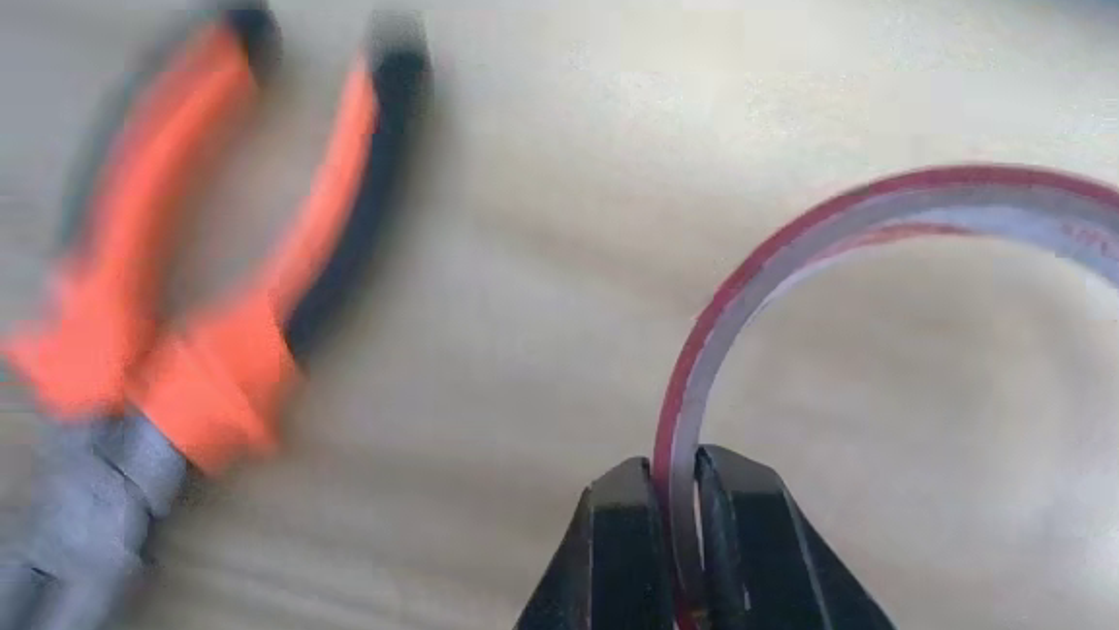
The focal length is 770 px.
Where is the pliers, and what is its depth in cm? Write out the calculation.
Pixel: (148, 404)
Opposite edges: (47, 318), (275, 419)
Size in pixels = √((275 − 47)² + (419 − 318)²) = 249 px
Real size ≈ 4.2 cm
Depth = focal length × real size ÷ size in pixels = 770 × 4.2 ÷ 249 = 13.0 cm
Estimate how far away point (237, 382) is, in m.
0.133
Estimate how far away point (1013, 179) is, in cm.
10.0
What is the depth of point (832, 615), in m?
0.067
